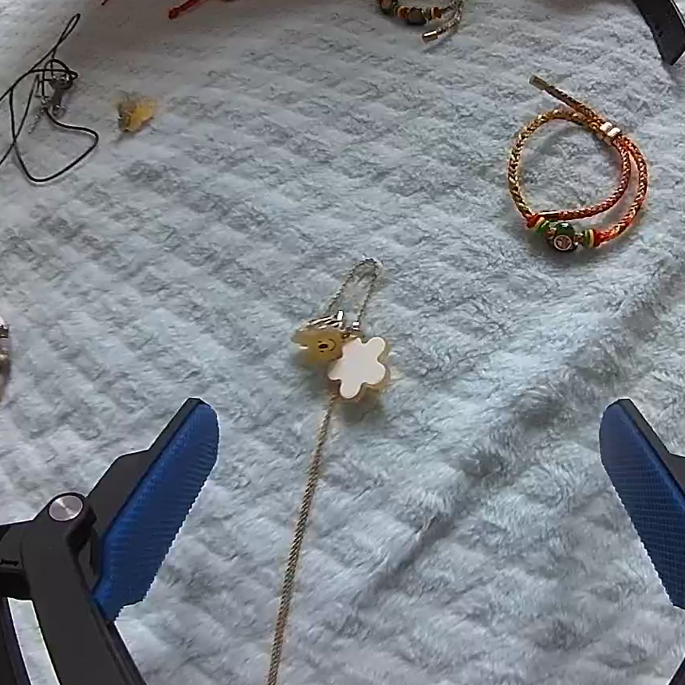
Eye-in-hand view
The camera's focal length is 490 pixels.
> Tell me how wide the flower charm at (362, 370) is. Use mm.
~18 millimetres
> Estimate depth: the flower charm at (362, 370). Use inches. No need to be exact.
~5 inches
